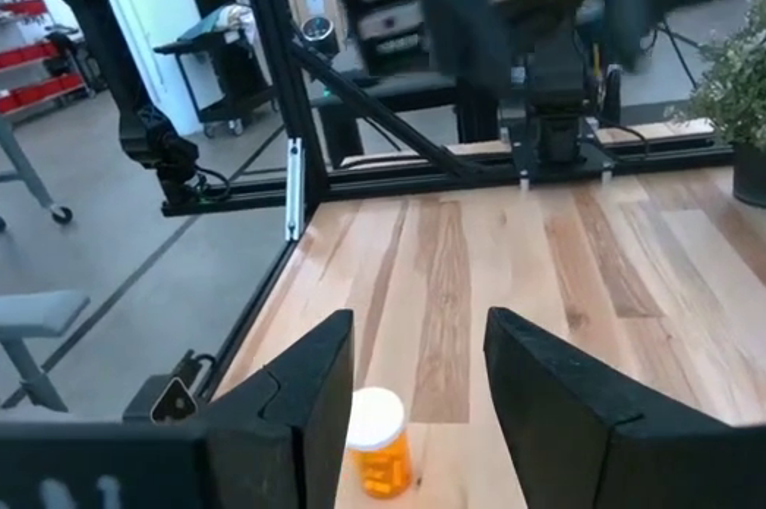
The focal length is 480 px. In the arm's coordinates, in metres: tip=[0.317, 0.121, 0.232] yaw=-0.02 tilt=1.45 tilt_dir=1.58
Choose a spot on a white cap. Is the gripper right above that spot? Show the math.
White cap: pixel (378, 413)
Spot straight below the gripper: below the picture
Error right in the picture ≈ -0.044 m
Error up in the picture ≈ 0.130 m
Picture right, in the arm's axes = (cos(yaw), sin(yaw)) = (cos(-0.02), sin(-0.02)) = (1.000, -0.020)
Picture up, in the arm's axes = (-sin(yaw), cos(yaw)) = (0.020, 1.000)
Move = error right × picture right + error up × picture up = -0.044 × (1.000, -0.020) + 0.130 × (0.020, 1.000) = (-0.041, 0.131) m
Target = tip + move = (0.317, 0.121) + (-0.041, 0.131) = (0.276, 0.252) m
Length of the move = √((-0.041)² + 0.131²) = 0.137 m
Lined up (within 0.02 m)? 0.137 ≥ 0.02, so no
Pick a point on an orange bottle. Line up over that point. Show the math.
Orange bottle: pixel (378, 445)
Spot straight below the gripper: below the picture
Error right in the picture ≈ -0.045 m
Error up in the picture ≈ 0.112 m
Picture right, in the arm's axes = (cos(yaw), sin(yaw)) = (cos(-0.02), sin(-0.02)) = (1.000, -0.020)
Picture up, in the arm's axes = (-sin(yaw), cos(yaw)) = (0.020, 1.000)
Move = error right × picture right + error up × picture up = -0.045 × (1.000, -0.020) + 0.112 × (0.020, 1.000) = (-0.043, 0.113) m
Target = tip + move = (0.317, 0.121) + (-0.043, 0.113) = (0.274, 0.234) m
Length of the move = √((-0.043)² + 0.113²) = 0.121 m
Lined up to begin with (within 0.02 m)? 0.121 ≥ 0.02, so no
